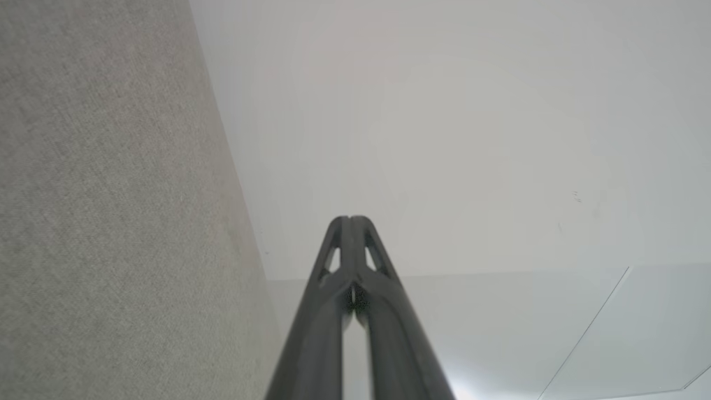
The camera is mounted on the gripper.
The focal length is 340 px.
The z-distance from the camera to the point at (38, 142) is 150 mm.
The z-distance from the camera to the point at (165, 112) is 259 mm.
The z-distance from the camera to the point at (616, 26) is 449 mm.
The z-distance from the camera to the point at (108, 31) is 195 mm.
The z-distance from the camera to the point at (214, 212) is 351 mm.
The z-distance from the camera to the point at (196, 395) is 311 mm.
